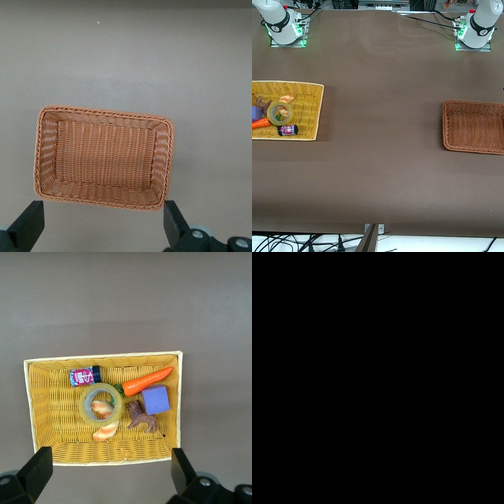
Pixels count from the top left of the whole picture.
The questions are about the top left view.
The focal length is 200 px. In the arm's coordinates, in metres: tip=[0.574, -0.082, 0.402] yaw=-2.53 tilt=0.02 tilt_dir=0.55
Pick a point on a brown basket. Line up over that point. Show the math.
Brown basket: at (105, 113)
Where the gripper would land: (117, 137)
Gap right in the image ~ -0.024 m
Gap up in the image ~ 0.069 m
Image right, in the arm's axes = (cos(yaw), sin(yaw)) = (cos(-2.53), sin(-2.53)) = (-0.819, -0.574)
Image up, in the arm's axes = (-sin(yaw), cos(yaw)) = (0.574, -0.819)
Move = gap right * image right + gap up * image up = -0.024 * (-0.819, -0.574) + 0.069 * (0.574, -0.819) = (0.059, -0.043) m
Goal = tip + move = (0.574, -0.082) + (0.059, -0.043) = (0.633, -0.125) m
Length of the move = sqrt(0.059**2 + (-0.043)**2) = 0.073 m
Lined up before moving (within 0.02 m)? 0.073 >= 0.02, so no
